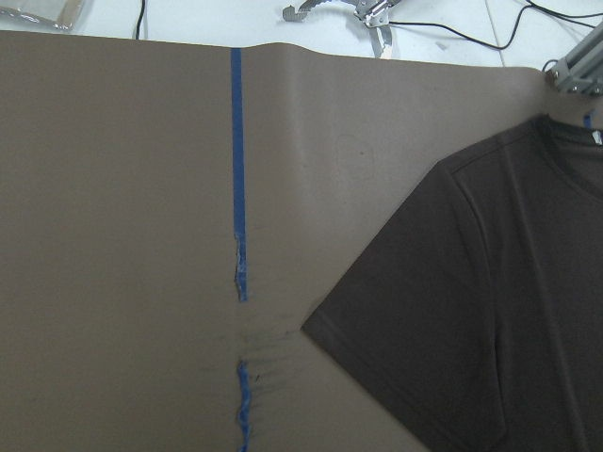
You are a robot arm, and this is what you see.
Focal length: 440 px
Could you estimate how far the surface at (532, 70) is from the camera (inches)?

about 20.2 in

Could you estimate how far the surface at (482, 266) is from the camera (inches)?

about 16.2 in

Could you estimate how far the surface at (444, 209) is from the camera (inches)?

about 16.8 in

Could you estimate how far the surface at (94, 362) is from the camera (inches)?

about 12.8 in

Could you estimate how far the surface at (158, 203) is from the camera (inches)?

about 14.7 in

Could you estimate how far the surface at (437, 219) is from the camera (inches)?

about 16.6 in

